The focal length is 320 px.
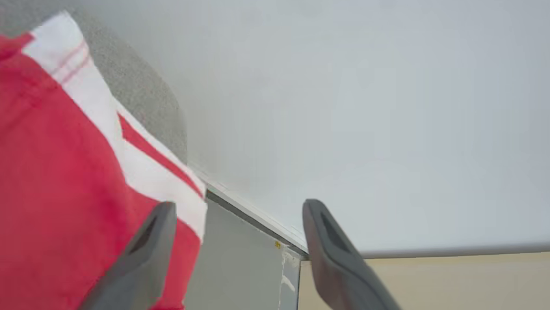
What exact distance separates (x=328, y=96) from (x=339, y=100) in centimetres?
1.6

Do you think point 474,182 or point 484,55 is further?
point 474,182

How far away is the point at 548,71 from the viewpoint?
1.209 feet

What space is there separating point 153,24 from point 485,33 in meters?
0.342

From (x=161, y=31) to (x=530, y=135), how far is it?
482 millimetres

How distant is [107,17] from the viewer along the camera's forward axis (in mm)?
365

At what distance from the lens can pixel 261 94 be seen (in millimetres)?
434

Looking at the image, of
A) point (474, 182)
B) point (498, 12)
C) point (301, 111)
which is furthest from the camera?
point (474, 182)

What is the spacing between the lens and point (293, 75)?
40.4 cm

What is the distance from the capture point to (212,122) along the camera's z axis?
484 millimetres

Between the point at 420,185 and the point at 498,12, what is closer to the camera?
the point at 498,12

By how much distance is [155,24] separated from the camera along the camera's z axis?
0.368 metres

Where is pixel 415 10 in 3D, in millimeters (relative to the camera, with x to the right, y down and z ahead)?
(132, -135, 333)

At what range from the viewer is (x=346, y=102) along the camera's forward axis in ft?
1.406

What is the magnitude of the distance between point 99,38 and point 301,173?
395 millimetres

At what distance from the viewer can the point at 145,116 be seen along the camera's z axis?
0.793 feet

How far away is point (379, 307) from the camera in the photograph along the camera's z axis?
0.224ft

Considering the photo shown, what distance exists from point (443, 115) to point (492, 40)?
0.105 metres

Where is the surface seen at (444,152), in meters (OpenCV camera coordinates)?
(0.244, -0.002, 0.483)

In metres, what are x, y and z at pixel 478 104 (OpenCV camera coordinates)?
(0.244, -0.059, 0.411)

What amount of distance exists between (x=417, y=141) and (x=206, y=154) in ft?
1.065

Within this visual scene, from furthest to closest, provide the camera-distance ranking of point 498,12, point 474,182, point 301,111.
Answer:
1. point 474,182
2. point 301,111
3. point 498,12

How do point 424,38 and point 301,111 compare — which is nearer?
point 424,38
